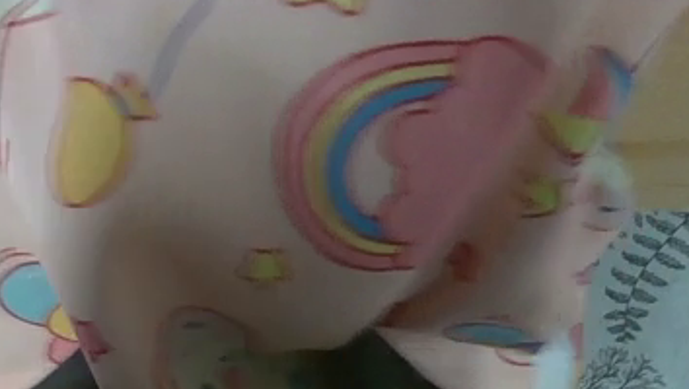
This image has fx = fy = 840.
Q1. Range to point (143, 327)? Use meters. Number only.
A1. 0.111

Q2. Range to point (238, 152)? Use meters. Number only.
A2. 0.109

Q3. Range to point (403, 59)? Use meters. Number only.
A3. 0.107

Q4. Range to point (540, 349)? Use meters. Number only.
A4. 0.135

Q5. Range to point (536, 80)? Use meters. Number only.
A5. 0.112

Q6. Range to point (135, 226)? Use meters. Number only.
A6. 0.109

